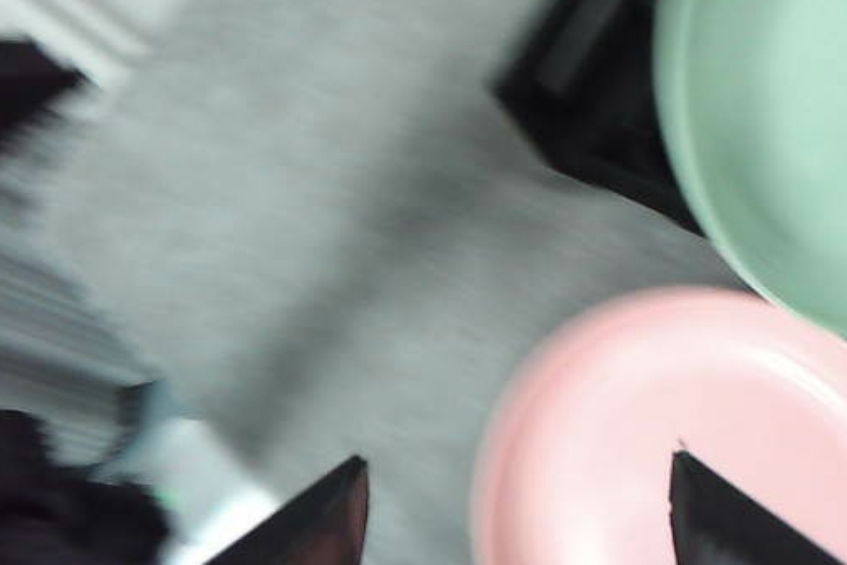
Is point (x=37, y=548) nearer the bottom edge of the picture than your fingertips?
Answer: Yes.
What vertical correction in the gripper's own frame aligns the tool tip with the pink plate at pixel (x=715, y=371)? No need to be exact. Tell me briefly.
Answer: Move 91 mm down.
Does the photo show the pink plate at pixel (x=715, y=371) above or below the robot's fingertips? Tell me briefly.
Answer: The pink plate at pixel (x=715, y=371) appears above the robot's fingertips in the photo.
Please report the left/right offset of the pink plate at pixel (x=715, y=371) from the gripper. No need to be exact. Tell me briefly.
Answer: 95 mm to the right, more or less.
